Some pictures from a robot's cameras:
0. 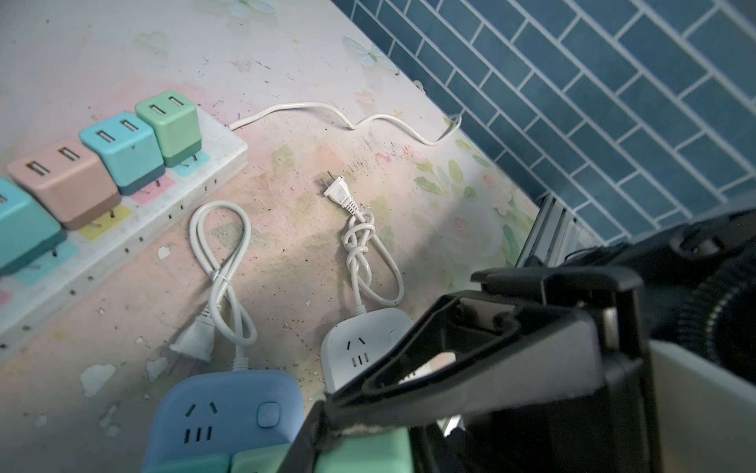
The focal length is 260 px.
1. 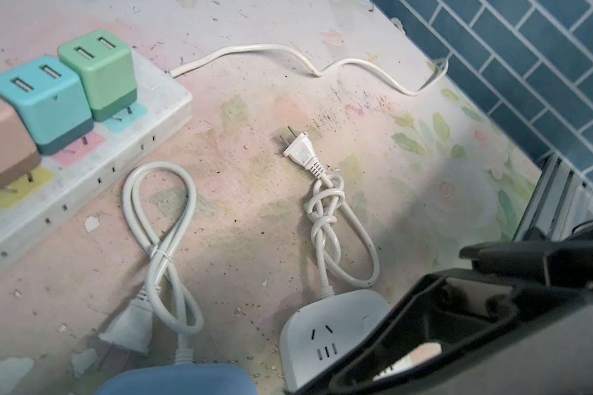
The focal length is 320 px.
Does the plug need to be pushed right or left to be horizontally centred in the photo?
right

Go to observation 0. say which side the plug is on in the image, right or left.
left

